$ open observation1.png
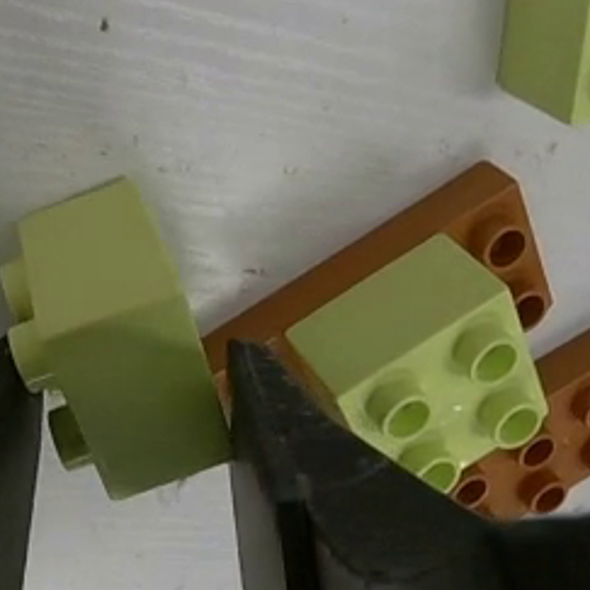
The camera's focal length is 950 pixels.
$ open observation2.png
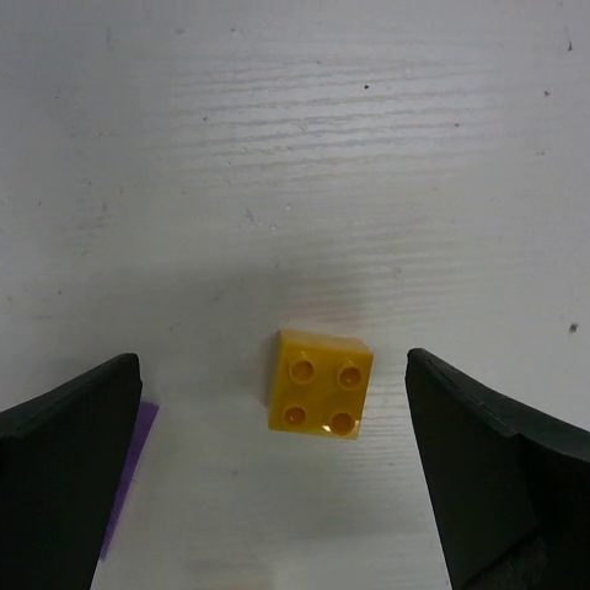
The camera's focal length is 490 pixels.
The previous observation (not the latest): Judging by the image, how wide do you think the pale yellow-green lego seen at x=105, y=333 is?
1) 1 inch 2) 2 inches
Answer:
1
